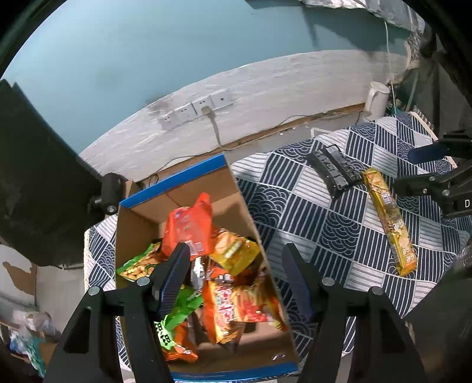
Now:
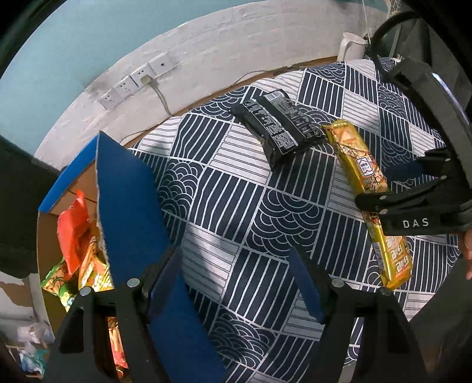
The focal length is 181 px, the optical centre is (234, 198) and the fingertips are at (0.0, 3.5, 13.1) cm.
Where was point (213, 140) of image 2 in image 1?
[293, 175]
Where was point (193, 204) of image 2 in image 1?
[282, 217]
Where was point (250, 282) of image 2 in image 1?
[321, 267]
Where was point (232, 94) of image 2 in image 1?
[303, 143]
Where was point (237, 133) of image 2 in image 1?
[308, 173]
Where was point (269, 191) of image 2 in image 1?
[330, 212]
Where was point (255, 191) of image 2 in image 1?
[322, 211]
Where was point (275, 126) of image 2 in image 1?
[335, 171]
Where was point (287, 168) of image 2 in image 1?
[340, 199]
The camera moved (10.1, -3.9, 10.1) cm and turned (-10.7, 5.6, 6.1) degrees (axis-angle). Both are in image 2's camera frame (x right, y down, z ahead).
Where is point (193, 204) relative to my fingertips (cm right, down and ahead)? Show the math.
Match in image 1: (282, 217)
Lens distortion: small
Corrected for the turn = (282, 217) rotated by (10.7, -5.6, -6.1) degrees = (263, 179)
Parallax in x = 263 - 193 = 70 px
Pixels from centre = 263 - 234 = 29 px
Depth = (focal length · move right - pixels from centre · move ahead) / parallax = (181 · 10.1 - 29 · 10.1) / 70 = (1828.1 - 292.9) / 70 = 1535.2 / 70 = 21.9 cm
Right of the camera = (x - centre x) · depth / focal length = (193 - 234) · 21.9 / 181 = -5.0 cm
Down from the camera = (y - centre y) · depth / focal length = (204 - 198) · 21.9 / 181 = 0.7 cm
From the fingertips = (right, down, depth) - fingertips = (-5.0, 0.7, 21.9) - (0.0, 3.5, 13.1) = (-5.0, -2.8, 8.8) cm
Between the fingers? no
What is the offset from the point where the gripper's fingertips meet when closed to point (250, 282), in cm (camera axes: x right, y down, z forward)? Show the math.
Match in image 1: (321, 267)
Lens distortion: too large to triangulate
Estimated depth ≈ 16.8 cm
Right of the camera ≈ 1.6 cm
Down from the camera ≈ 8.5 cm
From the fingertips = (right, down, depth) - fingertips = (1.6, 8.5, 16.8) - (0.0, 3.5, 13.1) = (1.6, 5.0, 3.7) cm
Between the fingers? no
